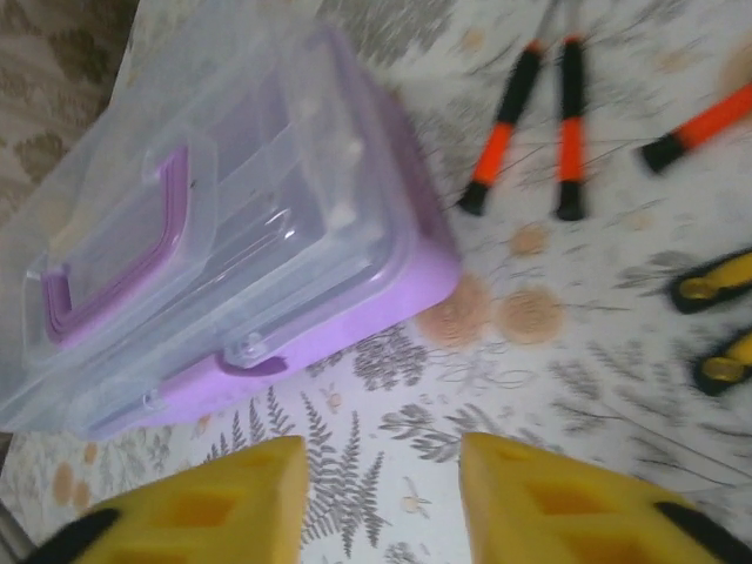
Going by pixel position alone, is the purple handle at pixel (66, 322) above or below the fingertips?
above
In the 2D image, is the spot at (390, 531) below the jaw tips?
yes
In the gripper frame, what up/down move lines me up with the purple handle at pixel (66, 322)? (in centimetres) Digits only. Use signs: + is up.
-4.2
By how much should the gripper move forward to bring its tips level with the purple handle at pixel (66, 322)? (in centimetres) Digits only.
12.7
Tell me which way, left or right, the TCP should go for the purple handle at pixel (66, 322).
left
